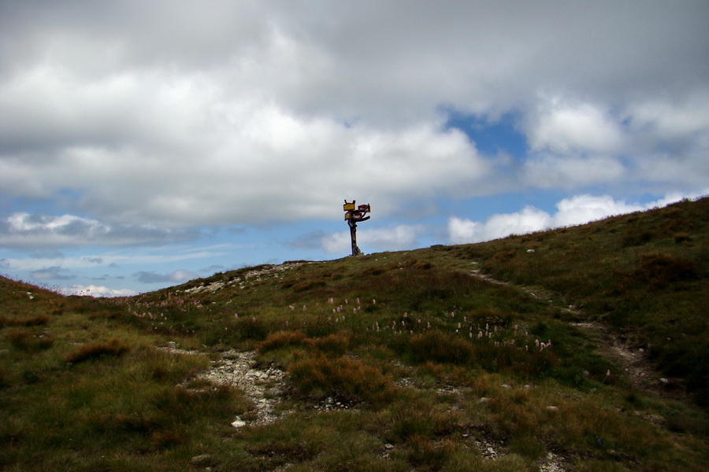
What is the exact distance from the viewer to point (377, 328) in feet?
43.8

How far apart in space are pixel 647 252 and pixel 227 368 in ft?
57.1

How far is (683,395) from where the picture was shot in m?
9.41

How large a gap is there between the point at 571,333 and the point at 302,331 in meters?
8.46

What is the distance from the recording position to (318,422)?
7.41m

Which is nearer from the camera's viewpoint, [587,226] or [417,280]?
[417,280]

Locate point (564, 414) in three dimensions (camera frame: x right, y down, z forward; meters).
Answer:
(3.95, 3.37, 7.76)

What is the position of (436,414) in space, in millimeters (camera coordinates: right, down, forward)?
(1508, 3269, 7559)

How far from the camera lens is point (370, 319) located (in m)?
14.7

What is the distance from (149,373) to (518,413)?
7.63 m

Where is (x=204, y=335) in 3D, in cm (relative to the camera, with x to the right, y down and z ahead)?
(-493, 327, 1355)

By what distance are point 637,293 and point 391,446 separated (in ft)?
39.0

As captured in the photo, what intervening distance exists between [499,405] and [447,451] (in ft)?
7.11

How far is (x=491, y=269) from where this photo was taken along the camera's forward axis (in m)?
22.5

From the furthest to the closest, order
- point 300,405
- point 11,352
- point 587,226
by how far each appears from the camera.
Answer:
point 587,226
point 11,352
point 300,405

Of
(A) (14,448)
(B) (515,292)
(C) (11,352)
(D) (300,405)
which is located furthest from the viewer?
(B) (515,292)

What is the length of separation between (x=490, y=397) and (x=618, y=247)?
1516cm

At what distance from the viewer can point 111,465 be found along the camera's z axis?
5.92 metres

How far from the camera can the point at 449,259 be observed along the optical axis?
28.3 meters

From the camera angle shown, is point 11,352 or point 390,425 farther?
point 11,352

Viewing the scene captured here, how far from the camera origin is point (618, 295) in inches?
584

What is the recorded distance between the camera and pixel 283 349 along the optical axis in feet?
37.1
